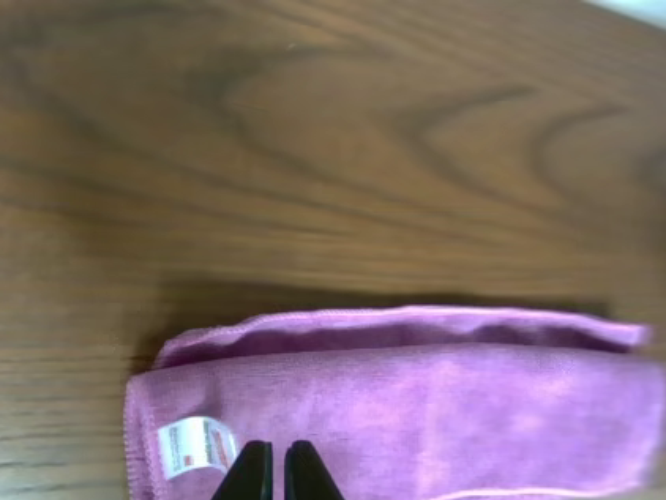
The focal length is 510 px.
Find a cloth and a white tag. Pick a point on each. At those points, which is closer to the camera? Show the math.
Cloth: pixel (480, 412), depth ≈ 25.9 cm
White tag: pixel (196, 439), depth ≈ 19.6 cm
Comparison: 19.6 < 25.9
Closer: white tag
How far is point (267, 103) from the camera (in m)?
0.237
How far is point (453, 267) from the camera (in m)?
0.279
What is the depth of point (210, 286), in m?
0.227
